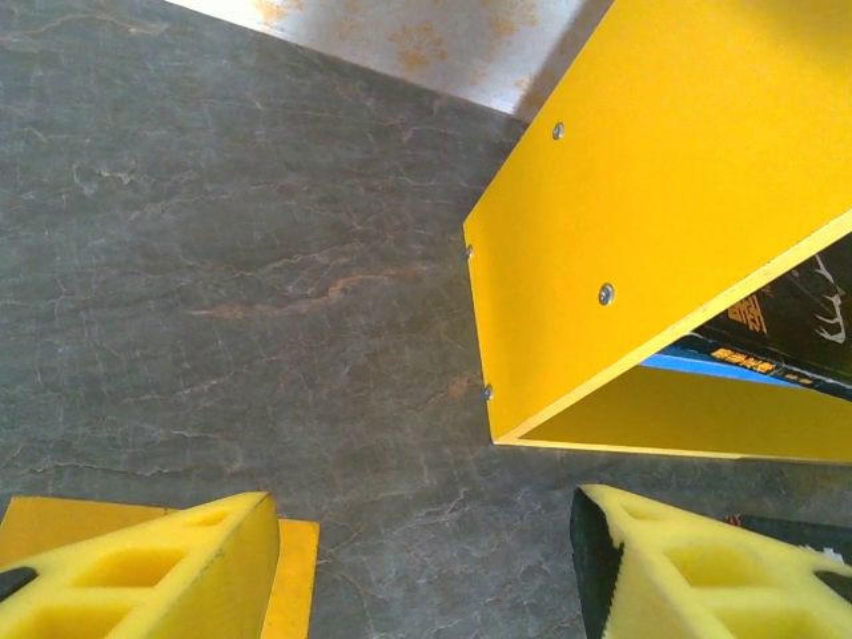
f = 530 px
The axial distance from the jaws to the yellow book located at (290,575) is 0.110 metres.
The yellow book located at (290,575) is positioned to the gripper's left.
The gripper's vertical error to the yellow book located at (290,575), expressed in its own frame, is 0.158 metres down.
